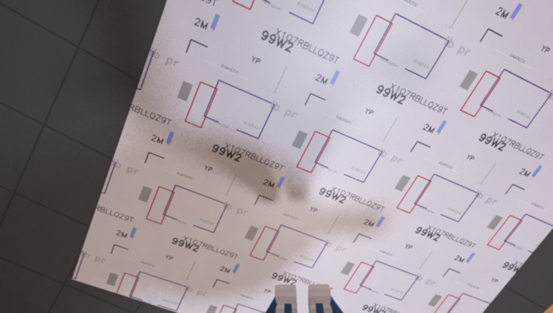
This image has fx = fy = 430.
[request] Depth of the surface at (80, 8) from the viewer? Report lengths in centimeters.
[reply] About 16.6 centimeters.
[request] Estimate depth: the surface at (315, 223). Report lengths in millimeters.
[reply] It's about 209 millimeters away.
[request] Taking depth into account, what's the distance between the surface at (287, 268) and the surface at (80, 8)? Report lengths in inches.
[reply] Approximately 6.0 inches.
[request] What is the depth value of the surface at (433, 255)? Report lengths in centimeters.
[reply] Maybe 21.9 centimeters.
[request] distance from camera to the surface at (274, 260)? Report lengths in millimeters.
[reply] Roughly 217 millimeters.
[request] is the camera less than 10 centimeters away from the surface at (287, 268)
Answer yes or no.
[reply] no
